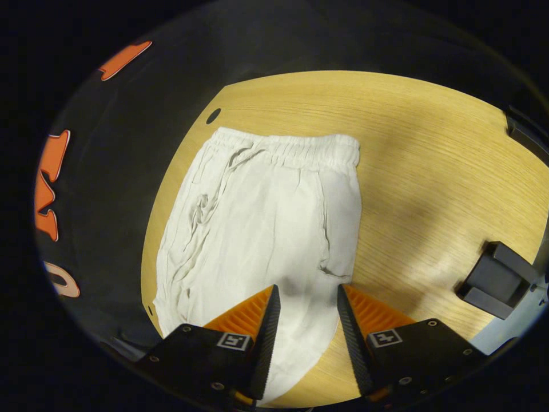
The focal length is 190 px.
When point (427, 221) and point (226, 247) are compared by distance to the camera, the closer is point (427, 221).
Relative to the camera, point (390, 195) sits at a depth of 0.133 meters.
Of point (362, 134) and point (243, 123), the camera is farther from point (243, 123).
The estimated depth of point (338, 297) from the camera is 0.124 meters.
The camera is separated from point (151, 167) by 0.486 meters.
